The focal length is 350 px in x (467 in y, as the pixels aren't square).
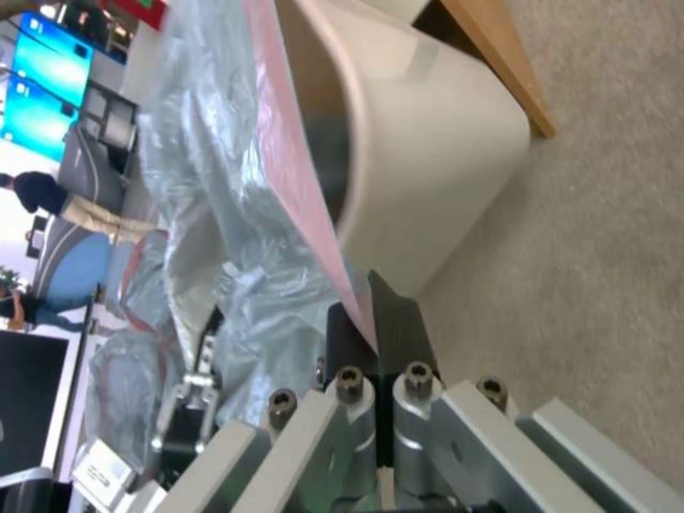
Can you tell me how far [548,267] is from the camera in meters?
0.48

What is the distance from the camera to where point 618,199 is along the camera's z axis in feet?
1.43

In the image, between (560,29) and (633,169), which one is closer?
(633,169)

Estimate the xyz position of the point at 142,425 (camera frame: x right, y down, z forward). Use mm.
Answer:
(-507, 314, 866)

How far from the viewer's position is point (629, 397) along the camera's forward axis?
1.277 ft

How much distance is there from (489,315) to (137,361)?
2.853ft

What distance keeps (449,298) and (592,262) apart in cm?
21.1

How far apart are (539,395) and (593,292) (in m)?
0.12

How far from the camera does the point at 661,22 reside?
43.7 cm

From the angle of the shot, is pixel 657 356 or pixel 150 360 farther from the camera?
pixel 150 360

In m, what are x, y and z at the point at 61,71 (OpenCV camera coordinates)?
(-3.666, -1.816, 4.462)

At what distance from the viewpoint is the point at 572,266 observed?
1.506ft

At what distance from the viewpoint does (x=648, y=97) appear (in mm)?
432

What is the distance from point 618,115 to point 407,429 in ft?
1.74

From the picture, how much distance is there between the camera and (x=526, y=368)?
0.48 metres

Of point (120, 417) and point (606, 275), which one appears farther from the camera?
point (120, 417)

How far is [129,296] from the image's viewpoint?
89.9cm

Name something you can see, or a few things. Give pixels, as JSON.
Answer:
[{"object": "beige trash can", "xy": [427, 164]}, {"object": "pink band", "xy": [299, 179]}]
